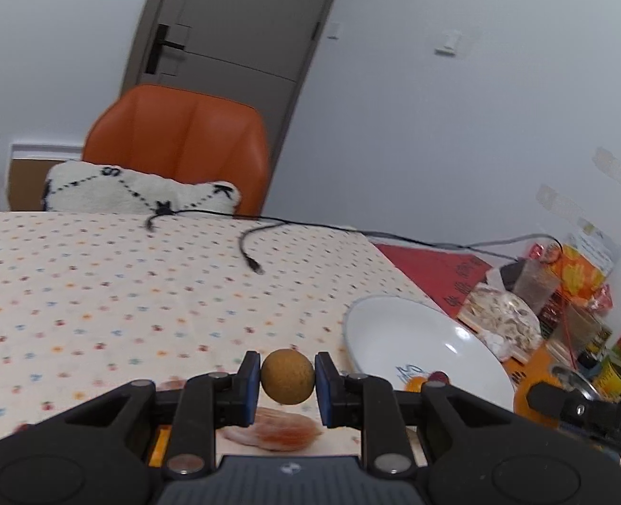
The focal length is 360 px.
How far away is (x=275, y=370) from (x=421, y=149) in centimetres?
114.4

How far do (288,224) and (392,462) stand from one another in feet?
1.859

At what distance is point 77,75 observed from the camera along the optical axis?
1.138 metres

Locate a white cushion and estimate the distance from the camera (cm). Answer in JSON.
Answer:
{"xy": [136, 190], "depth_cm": 72.5}

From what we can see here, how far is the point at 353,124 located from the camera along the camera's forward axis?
1.405 meters

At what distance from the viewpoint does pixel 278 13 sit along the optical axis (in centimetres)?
144.2

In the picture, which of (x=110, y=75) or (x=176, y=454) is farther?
(x=110, y=75)

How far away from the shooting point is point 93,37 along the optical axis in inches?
42.71

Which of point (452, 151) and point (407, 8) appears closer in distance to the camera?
point (452, 151)

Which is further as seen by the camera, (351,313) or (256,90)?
(256,90)

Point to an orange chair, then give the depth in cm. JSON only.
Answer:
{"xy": [179, 145], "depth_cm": 84.3}

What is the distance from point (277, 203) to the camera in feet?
6.108

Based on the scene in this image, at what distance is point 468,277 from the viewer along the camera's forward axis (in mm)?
724

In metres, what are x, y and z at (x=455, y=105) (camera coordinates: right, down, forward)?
(0.473, -0.482, 1.018)

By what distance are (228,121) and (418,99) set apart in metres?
0.695

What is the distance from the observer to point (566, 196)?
0.738 m

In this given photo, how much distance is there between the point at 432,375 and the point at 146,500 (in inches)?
12.83

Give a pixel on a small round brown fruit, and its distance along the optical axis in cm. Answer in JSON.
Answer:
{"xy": [287, 376], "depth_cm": 13.6}

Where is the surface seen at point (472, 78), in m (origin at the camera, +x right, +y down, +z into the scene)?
(0.525, -0.566, 0.959)

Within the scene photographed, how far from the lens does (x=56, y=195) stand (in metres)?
0.629
